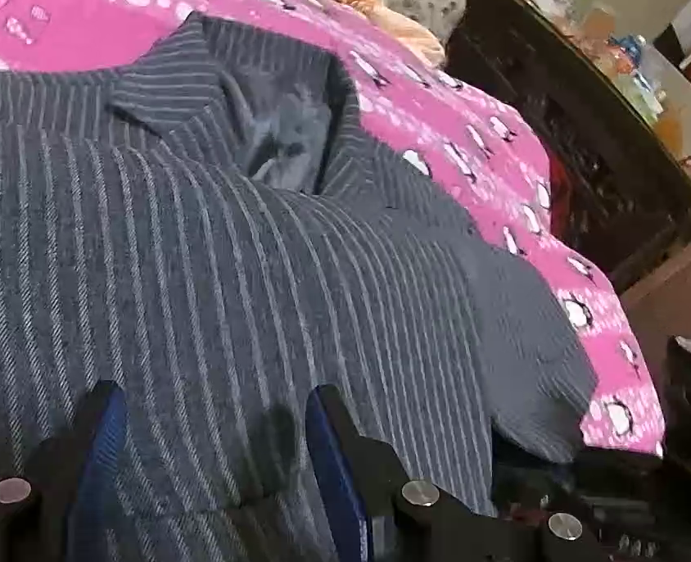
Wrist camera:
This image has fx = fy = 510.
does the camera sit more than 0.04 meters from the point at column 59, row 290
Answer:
Yes.
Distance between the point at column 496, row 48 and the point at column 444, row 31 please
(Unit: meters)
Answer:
0.191 meters.
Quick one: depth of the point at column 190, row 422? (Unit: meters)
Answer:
0.119 meters.
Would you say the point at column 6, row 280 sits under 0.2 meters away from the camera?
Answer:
Yes.
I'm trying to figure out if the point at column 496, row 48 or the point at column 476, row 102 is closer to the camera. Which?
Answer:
The point at column 476, row 102.
